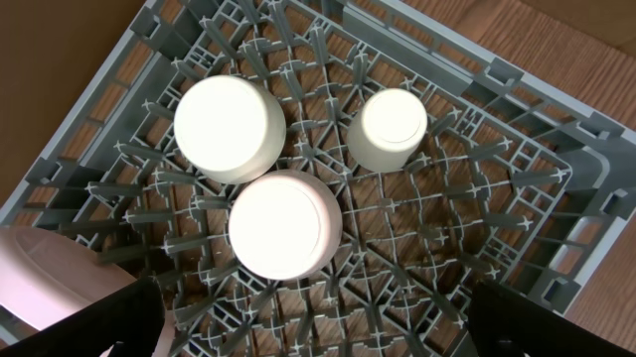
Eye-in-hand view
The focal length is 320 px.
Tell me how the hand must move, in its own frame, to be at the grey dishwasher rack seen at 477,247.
You'd move 0.182 meters right, 0.152 meters down and 0.227 meters forward.
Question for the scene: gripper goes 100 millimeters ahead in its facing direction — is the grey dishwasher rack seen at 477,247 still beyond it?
Yes
